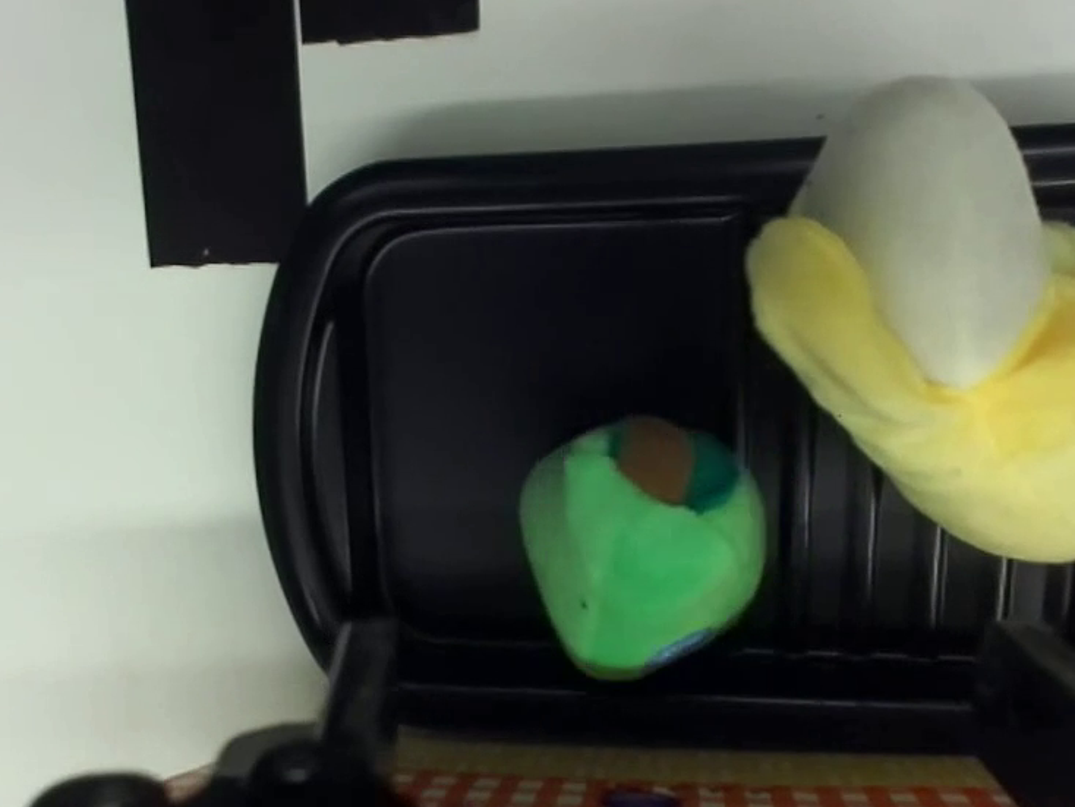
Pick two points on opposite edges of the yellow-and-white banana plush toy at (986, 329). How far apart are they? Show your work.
Actual size ≈ 6.8 cm
Opposite edges: (881, 466), (1067, 225)
Size in the image = sqrt((1067 - 881)^2 + (466 - 225)^2) = 304 px
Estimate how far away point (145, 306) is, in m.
0.320
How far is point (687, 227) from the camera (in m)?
0.282
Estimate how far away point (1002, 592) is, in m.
0.289
